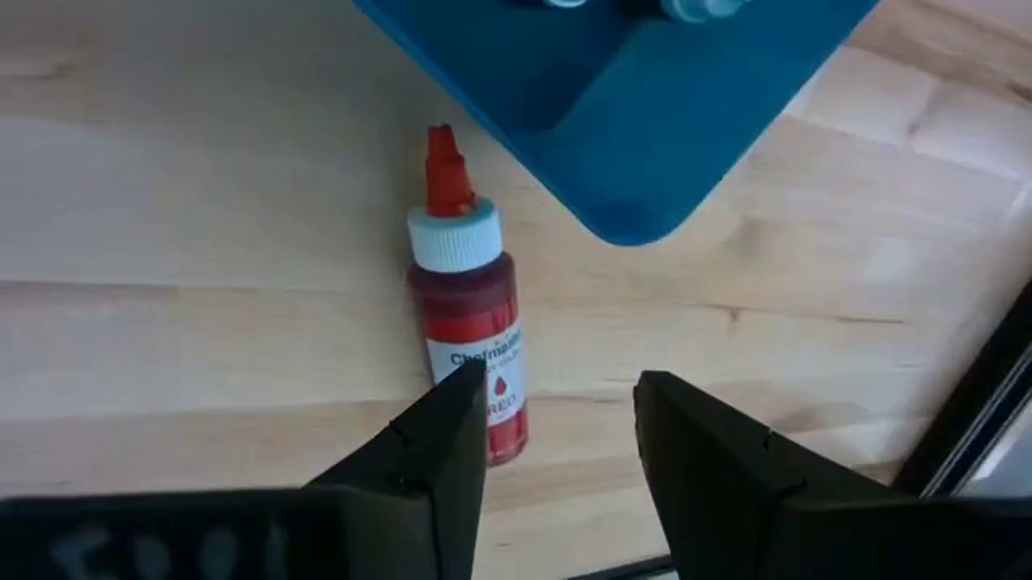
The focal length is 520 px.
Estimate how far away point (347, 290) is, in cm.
17.8
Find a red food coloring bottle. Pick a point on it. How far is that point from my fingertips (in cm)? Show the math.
Where the fingertips would meet: at (569, 386), depth ≈ 11.0 cm
Red food coloring bottle: at (463, 271), depth ≈ 15.7 cm
Forward = object depth - fingertip depth = 15.7 - 11.0 = 4.7 cm
Right of the fingertips ≈ -2.7 cm
Down from the fingertips ≈ -2.6 cm
Straight-line distance = sqrt(forward^2 + right^2 + down^2) = sqrt(4.7^2 + (-2.7)^2 + (-2.6)^2) = 6.0 cm
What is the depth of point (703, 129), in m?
0.13
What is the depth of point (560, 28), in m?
0.16
